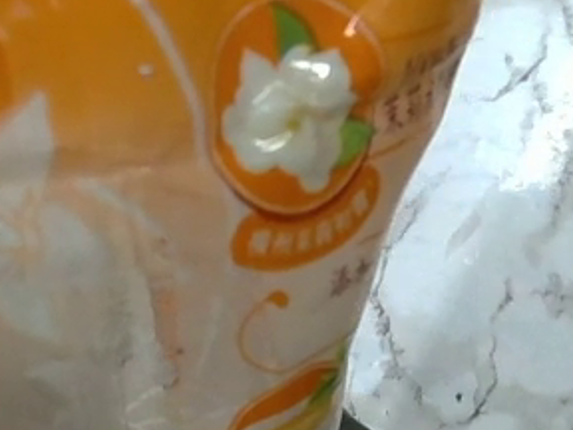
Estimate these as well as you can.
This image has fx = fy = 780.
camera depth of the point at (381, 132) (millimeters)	50
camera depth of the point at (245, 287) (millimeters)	50
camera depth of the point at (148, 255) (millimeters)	48
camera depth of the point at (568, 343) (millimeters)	285
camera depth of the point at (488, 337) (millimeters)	293
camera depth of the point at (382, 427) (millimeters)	294
